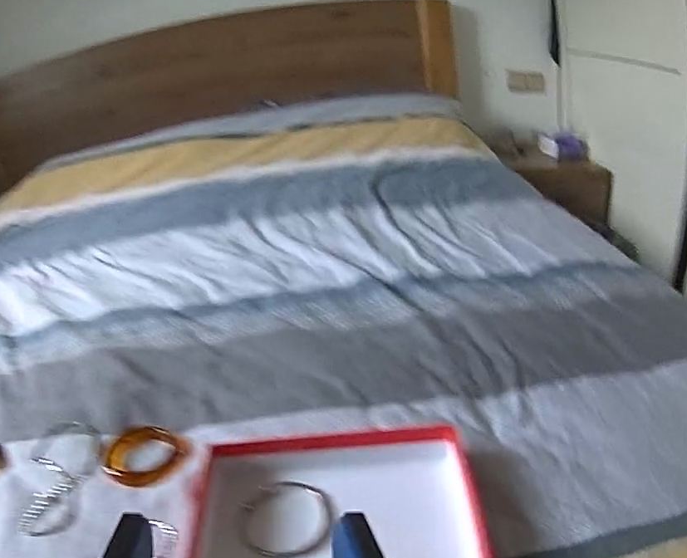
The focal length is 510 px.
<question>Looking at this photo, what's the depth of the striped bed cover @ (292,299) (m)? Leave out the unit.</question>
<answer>0.688</answer>
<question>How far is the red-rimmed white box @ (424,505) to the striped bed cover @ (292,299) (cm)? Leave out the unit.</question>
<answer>37.5</answer>
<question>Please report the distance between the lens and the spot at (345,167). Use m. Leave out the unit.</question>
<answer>1.295</answer>
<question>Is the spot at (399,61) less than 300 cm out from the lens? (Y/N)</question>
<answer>Y</answer>
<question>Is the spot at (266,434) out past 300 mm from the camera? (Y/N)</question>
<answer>Y</answer>
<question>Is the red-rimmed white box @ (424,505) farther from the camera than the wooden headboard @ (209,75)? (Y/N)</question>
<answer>N</answer>
